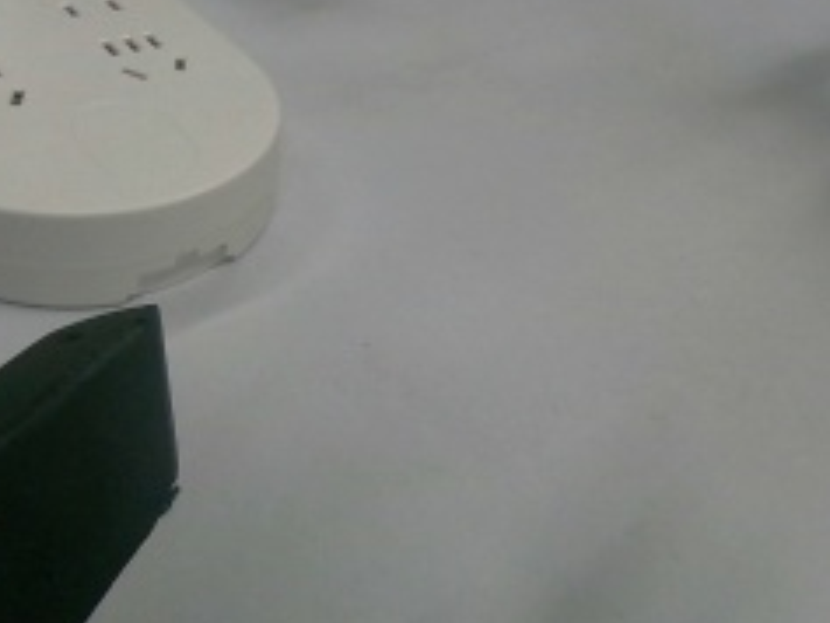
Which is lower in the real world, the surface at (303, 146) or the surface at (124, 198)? The surface at (303, 146)
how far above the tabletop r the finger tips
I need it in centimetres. 7.0 cm
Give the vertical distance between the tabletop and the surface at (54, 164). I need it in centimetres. 3.0 cm
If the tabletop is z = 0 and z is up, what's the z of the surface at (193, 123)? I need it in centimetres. 3.0 cm
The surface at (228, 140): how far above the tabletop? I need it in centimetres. 3.0 cm
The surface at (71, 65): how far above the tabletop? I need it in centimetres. 3.0 cm
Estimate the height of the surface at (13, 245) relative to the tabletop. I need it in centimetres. 2.1 cm
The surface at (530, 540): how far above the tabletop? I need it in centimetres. 0.0 cm
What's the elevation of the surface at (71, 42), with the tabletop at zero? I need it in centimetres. 3.0 cm
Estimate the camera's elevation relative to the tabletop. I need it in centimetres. 15.0 cm
